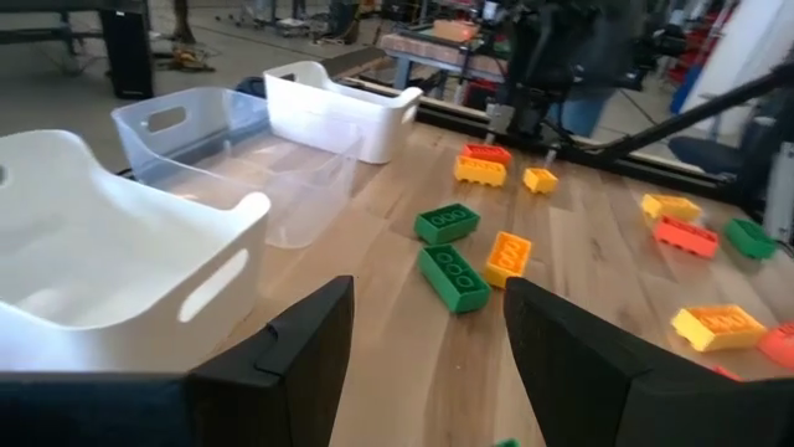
> Told to pick the object farther left in the photo, which should the robot choose: the orange block near (676, 234) or the green block near (462, 287)?
The green block
> Counting sideways only, which of the orange block near (676, 234) or the green block near (462, 287) sits farther from the left side of the frame?
The orange block
